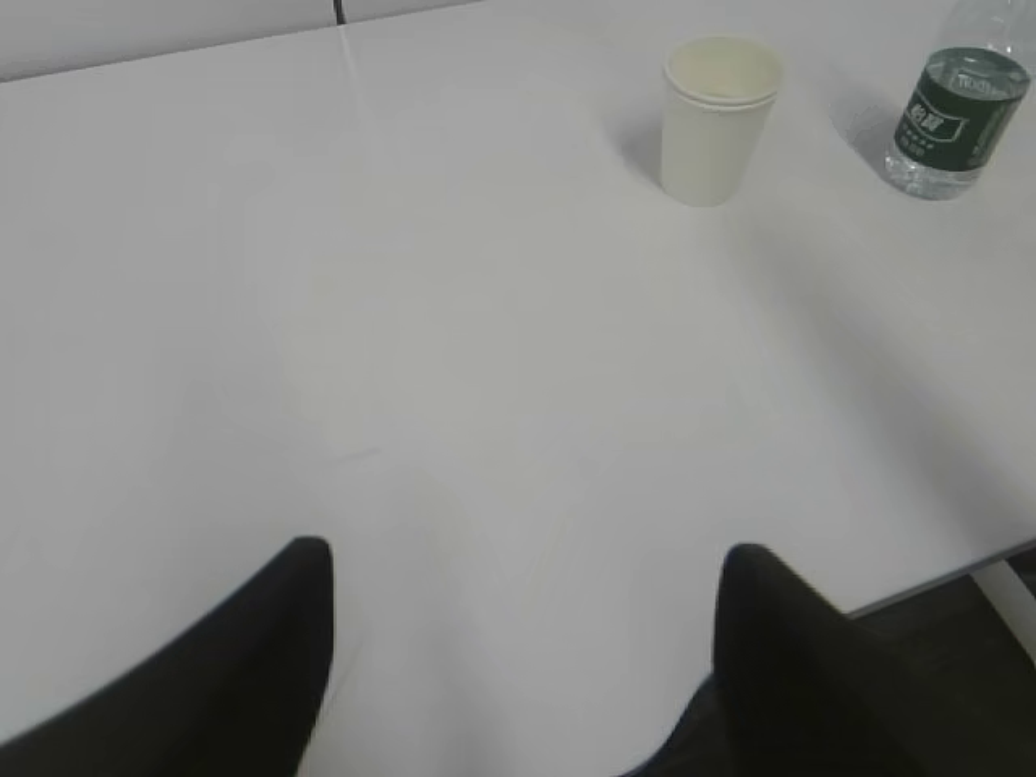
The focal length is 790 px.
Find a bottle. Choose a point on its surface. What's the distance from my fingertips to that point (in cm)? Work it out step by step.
Where the fingertips would meet: pixel (532, 568), depth ≈ 12.0 cm
Bottle: pixel (976, 76), depth ≈ 47.2 cm
Forward = object depth − fingertip depth = 47.2 − 12.0 = 35.2 cm
Right of the fingertips ≈ 26.8 cm
Down from the fingertips ≈ -19.7 cm
Straight-line distance = √(forward² + right² + down²) = √(35.2² + 26.8² + (-19.7)²) = 48.4 cm
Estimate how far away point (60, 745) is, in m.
0.068
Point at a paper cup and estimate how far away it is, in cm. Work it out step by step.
Location: (721, 80)
Opposite edges: (717, 203), (726, 38)
Size in pixels = √((726 − 717)² + (203 − 38)²) = 165 px
Actual size ≈ 10.3 cm
Depth = focal length × actual size / size in pixels = 790 × 10.3 / 165 = 49.3 cm
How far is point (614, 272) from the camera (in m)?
0.490
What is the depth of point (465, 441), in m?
0.406
